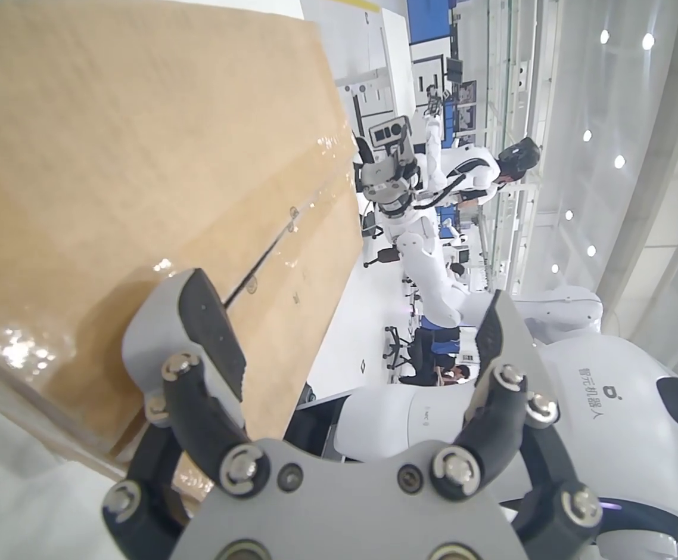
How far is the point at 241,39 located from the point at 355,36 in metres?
3.629

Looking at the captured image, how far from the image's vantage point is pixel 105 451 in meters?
0.091

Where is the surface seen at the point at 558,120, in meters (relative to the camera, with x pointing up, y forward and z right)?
(3.040, 5.001, 4.157)

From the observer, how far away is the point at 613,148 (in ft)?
14.670

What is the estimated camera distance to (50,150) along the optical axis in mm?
81

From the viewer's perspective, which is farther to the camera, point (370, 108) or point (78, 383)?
point (370, 108)

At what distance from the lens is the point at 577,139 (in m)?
5.044

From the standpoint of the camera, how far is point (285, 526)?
0.050 metres

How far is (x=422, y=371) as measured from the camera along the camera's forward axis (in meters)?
3.886

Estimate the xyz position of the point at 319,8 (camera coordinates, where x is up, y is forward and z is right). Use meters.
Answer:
(2.113, 2.099, -0.165)

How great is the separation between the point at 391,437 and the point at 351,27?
3.584 meters

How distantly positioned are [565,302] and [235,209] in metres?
0.650

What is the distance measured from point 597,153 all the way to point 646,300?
9.521 feet

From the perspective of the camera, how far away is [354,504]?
0.053 m

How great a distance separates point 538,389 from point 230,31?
21.2 cm

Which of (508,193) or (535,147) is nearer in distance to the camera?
(535,147)

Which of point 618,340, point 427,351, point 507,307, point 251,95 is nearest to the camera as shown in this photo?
point 507,307

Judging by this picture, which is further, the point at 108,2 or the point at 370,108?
the point at 370,108

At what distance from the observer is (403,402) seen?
23.77 inches

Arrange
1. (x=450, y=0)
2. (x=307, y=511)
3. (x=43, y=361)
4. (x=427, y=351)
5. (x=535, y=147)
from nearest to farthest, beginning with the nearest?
(x=307, y=511) → (x=43, y=361) → (x=535, y=147) → (x=427, y=351) → (x=450, y=0)

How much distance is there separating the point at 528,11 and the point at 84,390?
719.3cm

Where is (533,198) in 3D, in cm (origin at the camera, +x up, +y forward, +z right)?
(167.4, 558.1, 398.0)

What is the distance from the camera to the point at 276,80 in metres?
0.188
